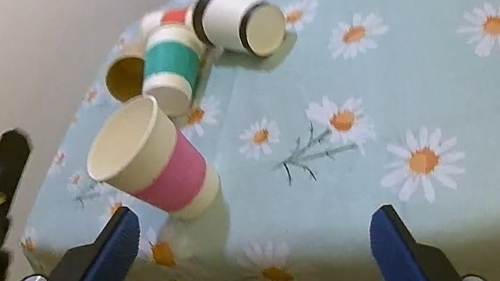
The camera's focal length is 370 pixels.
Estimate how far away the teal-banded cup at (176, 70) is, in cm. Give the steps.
Real span ≈ 6.3 cm
Edges: (144, 63), (198, 75)
Span in pixels = √((198 − 144)² + (75 − 63)²) = 55 px
Depth = focal length × real span ÷ span in pixels = 370 × 6.3 ÷ 55 = 42.4 cm
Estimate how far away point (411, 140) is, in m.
0.226
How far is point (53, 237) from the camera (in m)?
0.409
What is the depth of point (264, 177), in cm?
28.2
